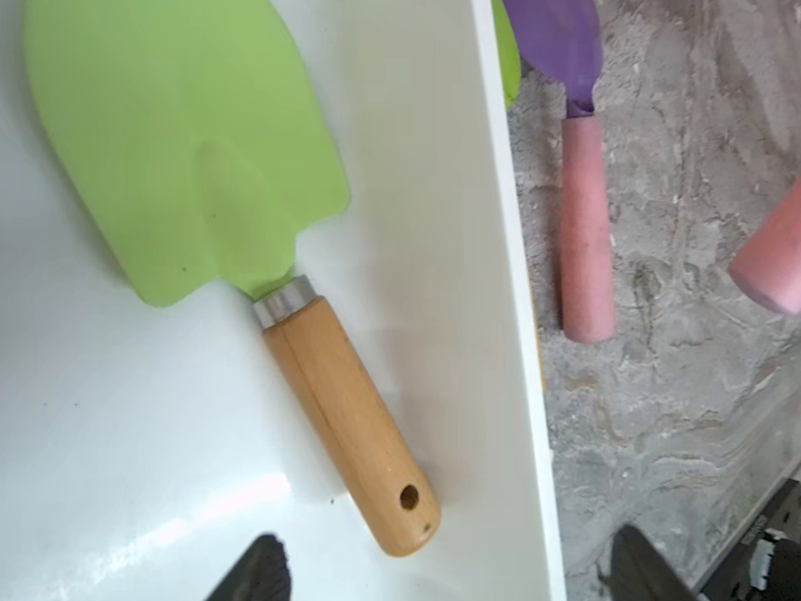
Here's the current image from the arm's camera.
Question: If you slide a sheet of paper up over the printed photo from its bottom edge, which of the wooden handle near (319, 364) or the pink handle near (785, 262) gets hidden first?
A: the pink handle
B: the wooden handle
Answer: B

Question: Which way should the gripper drift, left or right, to steer clear of the pink handle near (785, 262)?
A: left
B: right
Answer: A

Question: Would it be false to say the pink handle near (785, 262) is to the left of the wooden handle near (319, 364) from the camera's view?
A: no
B: yes
Answer: B

Question: With y measured upward from the image's bottom edge, which of the wooden handle near (319, 364) or the pink handle near (785, 262) comes first when sorting by y ascending?
A: the pink handle
B: the wooden handle
Answer: B

